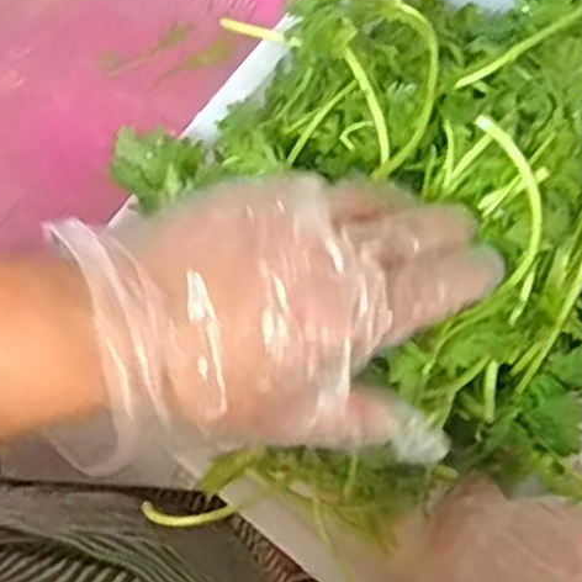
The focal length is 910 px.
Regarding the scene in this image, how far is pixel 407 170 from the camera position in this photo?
16.67 inches

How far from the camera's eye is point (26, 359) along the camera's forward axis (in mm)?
291

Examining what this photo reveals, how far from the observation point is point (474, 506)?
16.47 inches

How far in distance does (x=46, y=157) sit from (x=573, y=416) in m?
0.427

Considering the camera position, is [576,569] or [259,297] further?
[576,569]

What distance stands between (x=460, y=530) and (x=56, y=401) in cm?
20.1

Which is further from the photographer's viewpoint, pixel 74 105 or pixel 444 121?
pixel 74 105

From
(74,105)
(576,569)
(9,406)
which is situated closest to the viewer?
(9,406)

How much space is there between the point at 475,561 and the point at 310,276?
16.8 cm

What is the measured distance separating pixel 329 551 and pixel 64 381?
17.5 centimetres

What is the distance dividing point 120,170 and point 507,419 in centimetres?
22.0

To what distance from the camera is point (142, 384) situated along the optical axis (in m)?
0.300

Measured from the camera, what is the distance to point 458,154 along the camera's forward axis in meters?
0.412

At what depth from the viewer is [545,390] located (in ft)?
1.468

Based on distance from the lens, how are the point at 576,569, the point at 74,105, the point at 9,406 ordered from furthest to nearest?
the point at 74,105
the point at 576,569
the point at 9,406

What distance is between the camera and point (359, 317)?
319mm

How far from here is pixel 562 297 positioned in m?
0.428

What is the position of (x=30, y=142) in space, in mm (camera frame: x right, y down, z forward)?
(-198, -113, 680)

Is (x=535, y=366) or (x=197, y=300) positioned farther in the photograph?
(x=535, y=366)

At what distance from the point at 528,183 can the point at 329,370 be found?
135 millimetres

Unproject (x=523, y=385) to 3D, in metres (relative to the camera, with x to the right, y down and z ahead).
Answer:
(0.111, 0.044, 0.452)

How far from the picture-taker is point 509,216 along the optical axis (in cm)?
39.8

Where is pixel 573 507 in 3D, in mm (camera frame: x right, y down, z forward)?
(125, 94, 423)
